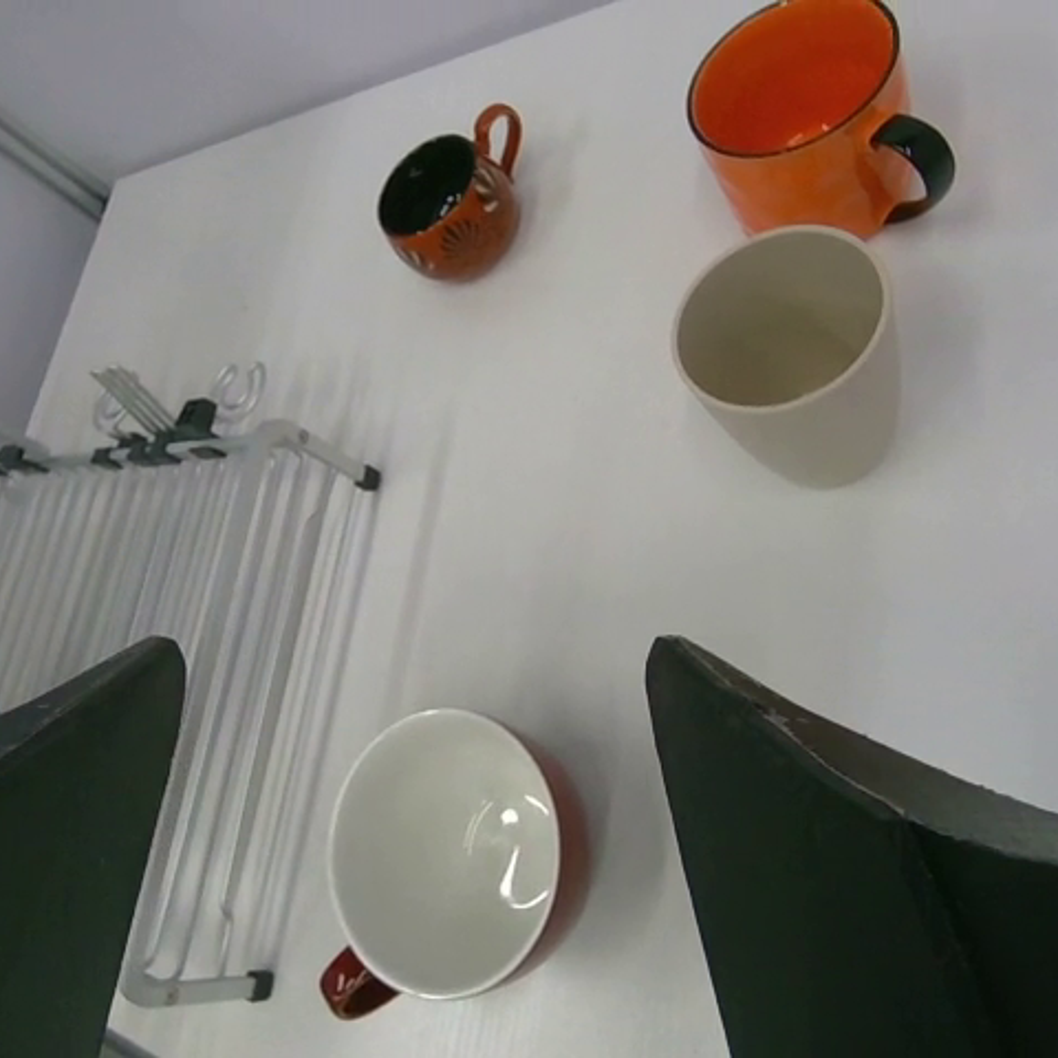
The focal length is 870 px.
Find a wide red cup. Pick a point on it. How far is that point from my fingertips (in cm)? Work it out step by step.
Where the fingertips would meet: at (412, 653), depth ≈ 14.9 cm
Wide red cup: at (448, 854), depth ≈ 40.8 cm
Ahead = object depth − fingertip depth = 40.8 − 14.9 = 25.9 cm
Right of the fingertips ≈ 1.1 cm
Down from the fingertips ≈ 13.0 cm
Straight-line distance = √(ahead² + right² + down²) = √(25.9² + 1.1² + 13.0²) = 29.0 cm
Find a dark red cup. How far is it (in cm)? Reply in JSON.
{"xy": [450, 203], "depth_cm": 54.9}
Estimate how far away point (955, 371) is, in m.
0.374
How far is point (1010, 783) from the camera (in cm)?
31.4
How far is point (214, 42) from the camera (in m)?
0.691
